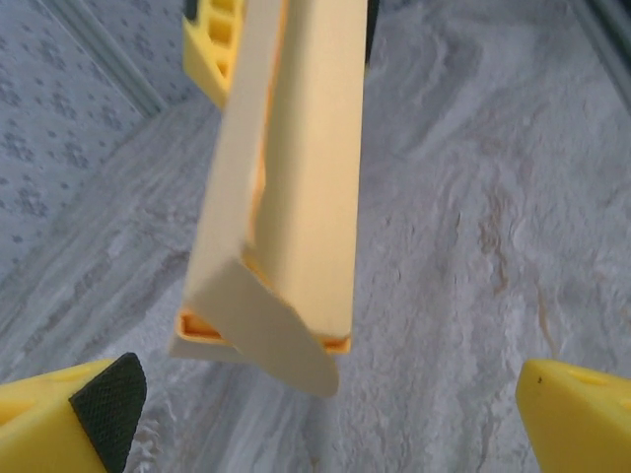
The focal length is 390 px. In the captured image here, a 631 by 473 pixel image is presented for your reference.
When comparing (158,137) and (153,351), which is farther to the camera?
(158,137)

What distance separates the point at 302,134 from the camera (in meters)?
0.102

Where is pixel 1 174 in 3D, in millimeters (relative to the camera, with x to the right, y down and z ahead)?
(-465, -91, 557)

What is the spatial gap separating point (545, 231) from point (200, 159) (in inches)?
15.79

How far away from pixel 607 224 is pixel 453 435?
13.1 cm

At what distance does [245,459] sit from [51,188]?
23.84 inches

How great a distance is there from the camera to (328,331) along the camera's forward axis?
0.314 ft

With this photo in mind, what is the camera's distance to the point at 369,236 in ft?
0.866

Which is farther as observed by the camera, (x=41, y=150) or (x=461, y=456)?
(x=41, y=150)

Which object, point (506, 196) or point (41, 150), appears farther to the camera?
point (41, 150)

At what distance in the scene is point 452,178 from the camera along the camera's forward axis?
0.264 metres

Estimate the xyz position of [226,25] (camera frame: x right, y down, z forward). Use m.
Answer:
(-0.043, -0.097, 0.176)

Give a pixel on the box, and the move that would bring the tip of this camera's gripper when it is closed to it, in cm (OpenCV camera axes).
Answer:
(296, 177), offset (-0.7, -5.0, 0.6)

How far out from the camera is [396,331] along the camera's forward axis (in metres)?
0.208

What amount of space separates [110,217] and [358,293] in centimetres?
39.7

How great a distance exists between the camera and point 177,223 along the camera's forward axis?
403mm

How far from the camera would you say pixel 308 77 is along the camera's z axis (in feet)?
0.345

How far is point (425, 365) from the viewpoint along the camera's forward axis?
0.189 meters
